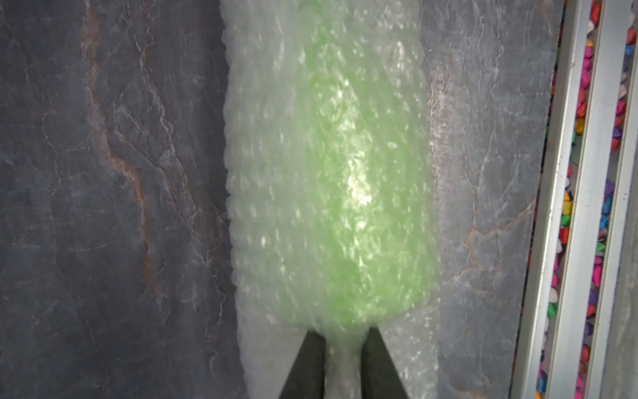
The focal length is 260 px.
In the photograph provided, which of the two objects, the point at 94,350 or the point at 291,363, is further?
the point at 94,350

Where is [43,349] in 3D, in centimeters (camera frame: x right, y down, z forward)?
(-16.6, 8.5, 17.2)

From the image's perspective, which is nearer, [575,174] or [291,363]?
[291,363]

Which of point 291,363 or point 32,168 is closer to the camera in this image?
point 291,363

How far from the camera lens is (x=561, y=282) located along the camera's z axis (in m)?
0.172

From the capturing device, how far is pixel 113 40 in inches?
6.37

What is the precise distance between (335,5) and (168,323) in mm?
187

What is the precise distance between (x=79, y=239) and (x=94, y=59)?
101mm

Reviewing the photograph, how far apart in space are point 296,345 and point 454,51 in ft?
0.596

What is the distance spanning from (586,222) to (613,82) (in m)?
0.094

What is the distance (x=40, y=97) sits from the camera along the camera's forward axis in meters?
0.164

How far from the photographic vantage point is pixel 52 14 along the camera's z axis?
0.162m

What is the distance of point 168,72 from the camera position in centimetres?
16.2

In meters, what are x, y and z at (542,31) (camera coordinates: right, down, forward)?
(0.150, -0.105, 0.158)

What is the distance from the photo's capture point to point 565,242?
17.0 centimetres

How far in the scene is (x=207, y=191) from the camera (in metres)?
0.166

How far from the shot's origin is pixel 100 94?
164 mm

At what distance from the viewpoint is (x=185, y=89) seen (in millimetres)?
163

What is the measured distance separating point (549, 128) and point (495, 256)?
9.3 cm

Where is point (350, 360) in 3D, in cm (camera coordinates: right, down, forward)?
(1.1, 5.1, 8.9)

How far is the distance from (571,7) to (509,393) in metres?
0.257
